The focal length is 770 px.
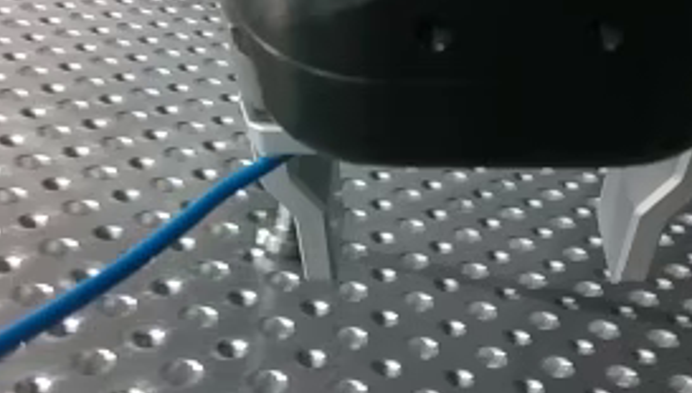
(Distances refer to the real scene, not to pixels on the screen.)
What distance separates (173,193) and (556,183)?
0.151 m

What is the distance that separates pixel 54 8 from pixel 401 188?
0.181m

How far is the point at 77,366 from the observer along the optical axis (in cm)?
18.2

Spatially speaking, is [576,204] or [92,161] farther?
[576,204]

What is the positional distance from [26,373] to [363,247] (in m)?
0.103

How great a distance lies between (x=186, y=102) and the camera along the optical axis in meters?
0.303

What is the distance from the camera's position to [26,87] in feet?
0.942

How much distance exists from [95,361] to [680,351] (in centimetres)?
16.8

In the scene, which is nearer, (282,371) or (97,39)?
(282,371)

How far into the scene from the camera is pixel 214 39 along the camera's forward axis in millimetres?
359

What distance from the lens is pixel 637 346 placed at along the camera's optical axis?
228mm

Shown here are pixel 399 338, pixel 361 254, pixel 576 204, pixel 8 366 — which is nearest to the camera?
pixel 8 366

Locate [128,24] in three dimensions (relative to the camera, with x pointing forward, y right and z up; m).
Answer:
(0.355, -0.095, 0.076)

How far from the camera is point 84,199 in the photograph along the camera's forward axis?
237 millimetres

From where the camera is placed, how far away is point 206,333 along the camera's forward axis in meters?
0.199

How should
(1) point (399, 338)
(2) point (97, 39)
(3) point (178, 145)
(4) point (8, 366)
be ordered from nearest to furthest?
(4) point (8, 366) < (1) point (399, 338) < (3) point (178, 145) < (2) point (97, 39)

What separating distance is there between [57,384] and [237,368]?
0.040 m

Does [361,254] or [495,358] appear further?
[361,254]

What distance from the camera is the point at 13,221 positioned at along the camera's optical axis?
0.728ft

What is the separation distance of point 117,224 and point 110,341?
0.159 ft

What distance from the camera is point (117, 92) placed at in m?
0.298

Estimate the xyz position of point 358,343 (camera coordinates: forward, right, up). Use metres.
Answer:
(0.207, 0.003, -0.040)

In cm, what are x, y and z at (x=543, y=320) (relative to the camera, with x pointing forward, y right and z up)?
(23.3, 6.1, -3.8)
